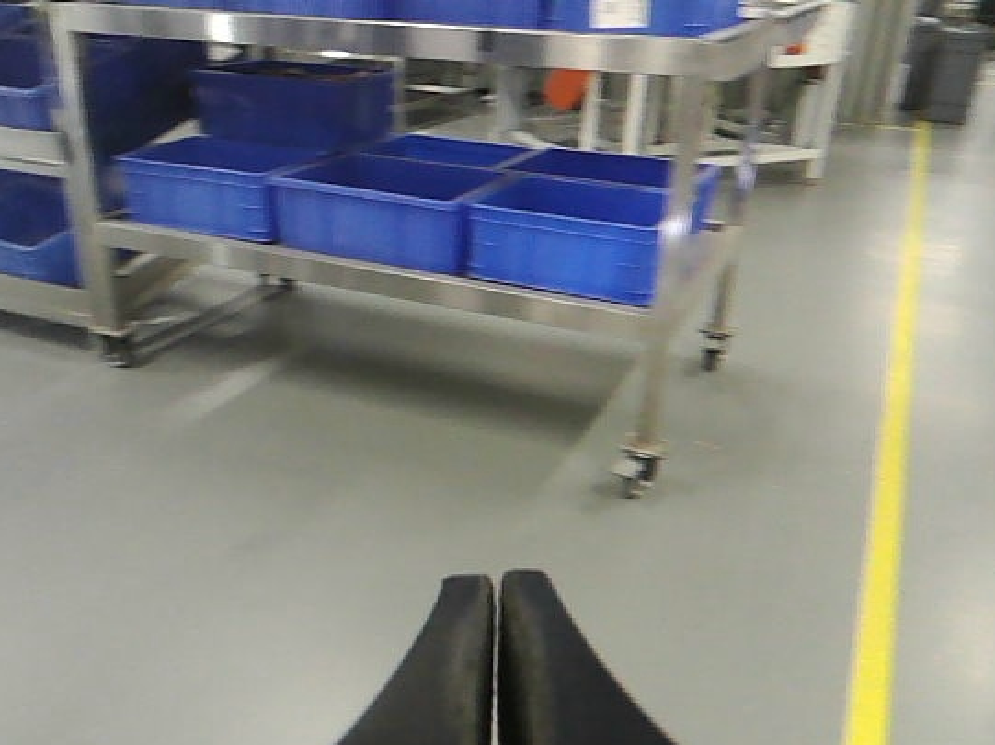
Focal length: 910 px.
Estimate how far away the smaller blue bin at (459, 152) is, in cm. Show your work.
True size ≈ 40.2 cm
Edge pixels: (380, 143), (517, 159)
Size in pixels = sqrt((517 - 380)^2 + (159 - 143)^2) = 138 px
Distance = focal length * true size / size in pixels = 910 * 40.2 / 138 = 265.1 cm
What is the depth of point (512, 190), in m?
2.16
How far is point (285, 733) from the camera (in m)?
1.34
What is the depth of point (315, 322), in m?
2.82
